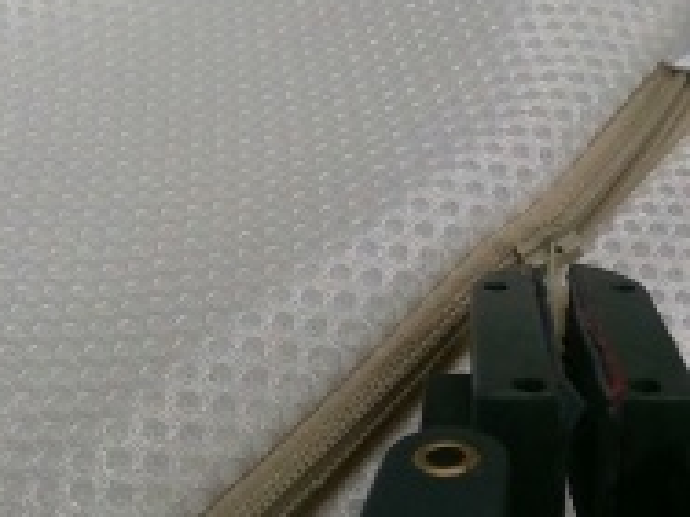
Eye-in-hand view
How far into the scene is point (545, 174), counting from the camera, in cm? 12.7 cm
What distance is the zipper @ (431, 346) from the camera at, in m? 0.108 m
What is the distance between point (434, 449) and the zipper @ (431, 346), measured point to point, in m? 0.040 m
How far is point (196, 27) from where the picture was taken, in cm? 17.5 cm
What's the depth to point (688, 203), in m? 0.127 m
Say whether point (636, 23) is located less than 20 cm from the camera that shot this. yes
